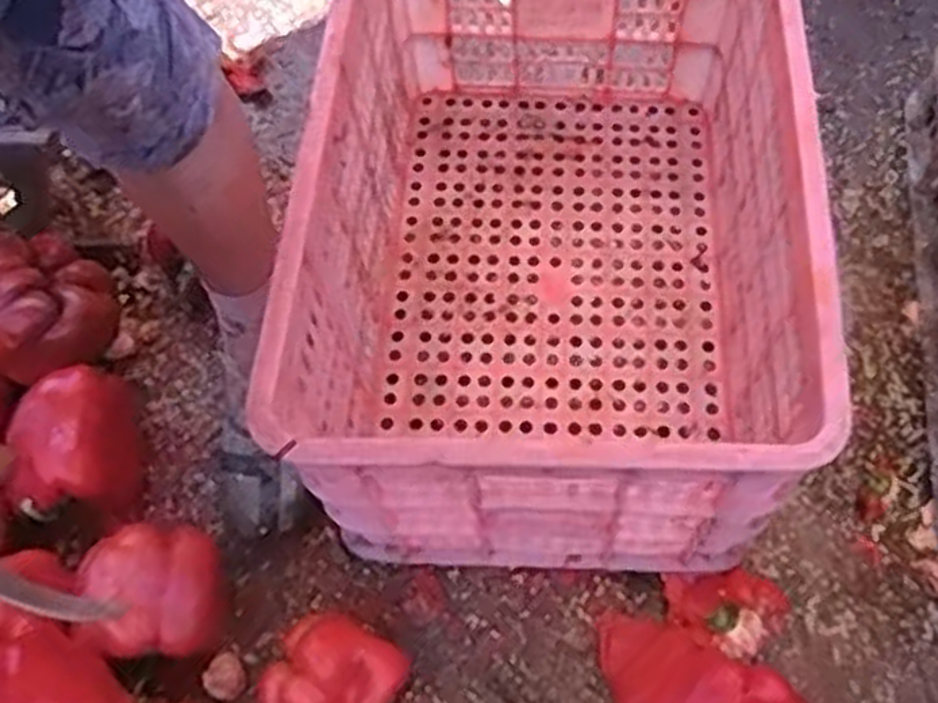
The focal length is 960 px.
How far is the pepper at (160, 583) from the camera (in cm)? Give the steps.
Edge pixels: (76, 587), (225, 587)
True size ≈ 10.9 cm
Size in the image = 225 - 76 = 149 px
Depth = focal length × true size / size in the image = 960 × 10.9 / 149 = 70.2 cm
